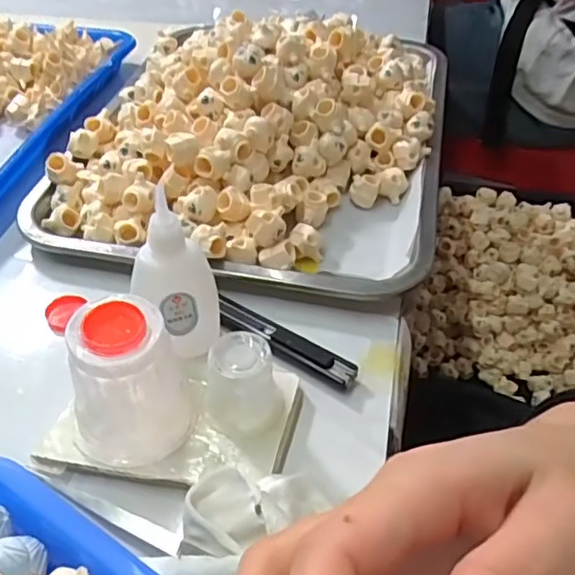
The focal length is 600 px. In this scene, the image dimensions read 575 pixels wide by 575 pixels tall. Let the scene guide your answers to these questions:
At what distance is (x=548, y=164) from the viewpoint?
3.492 ft

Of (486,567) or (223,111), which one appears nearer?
(486,567)

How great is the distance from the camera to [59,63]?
0.491m

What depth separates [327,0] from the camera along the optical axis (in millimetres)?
807

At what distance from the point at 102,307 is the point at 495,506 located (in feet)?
0.537

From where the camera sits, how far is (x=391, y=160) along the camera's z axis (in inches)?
16.90

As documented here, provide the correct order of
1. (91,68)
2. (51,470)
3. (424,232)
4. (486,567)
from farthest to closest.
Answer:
(91,68) → (424,232) → (51,470) → (486,567)

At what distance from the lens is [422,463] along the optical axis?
0.157 metres

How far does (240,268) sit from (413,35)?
619 millimetres

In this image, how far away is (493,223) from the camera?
656 mm

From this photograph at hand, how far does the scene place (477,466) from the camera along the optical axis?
15.9 cm

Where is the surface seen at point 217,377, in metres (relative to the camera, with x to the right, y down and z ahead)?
(-0.030, 0.039, 0.254)

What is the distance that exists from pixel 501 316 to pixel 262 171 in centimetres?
35.0

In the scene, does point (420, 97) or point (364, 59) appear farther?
point (364, 59)

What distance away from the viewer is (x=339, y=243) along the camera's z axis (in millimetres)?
389

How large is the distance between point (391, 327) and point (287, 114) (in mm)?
161

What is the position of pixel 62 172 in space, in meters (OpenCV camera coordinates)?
(-0.150, -0.077, 0.391)

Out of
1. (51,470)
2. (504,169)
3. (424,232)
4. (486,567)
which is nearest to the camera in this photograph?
(486,567)

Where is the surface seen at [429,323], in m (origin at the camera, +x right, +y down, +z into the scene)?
(0.146, 0.038, 0.635)

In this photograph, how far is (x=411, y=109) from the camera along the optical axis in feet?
1.445

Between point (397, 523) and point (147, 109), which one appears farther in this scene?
point (147, 109)

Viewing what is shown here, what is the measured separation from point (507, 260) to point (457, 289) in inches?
2.34

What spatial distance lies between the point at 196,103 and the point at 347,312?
181mm
